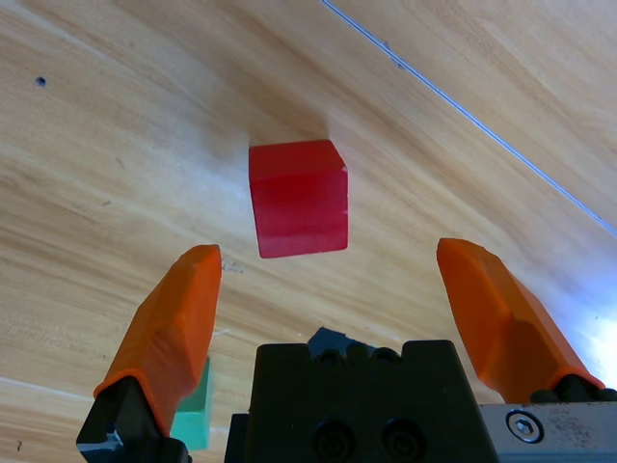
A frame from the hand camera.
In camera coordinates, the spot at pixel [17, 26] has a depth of 5.8in.
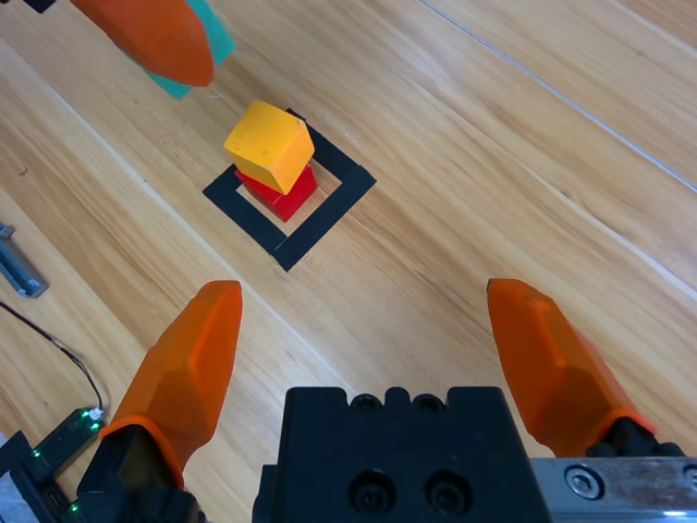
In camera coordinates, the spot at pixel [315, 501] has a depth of 2.6in.
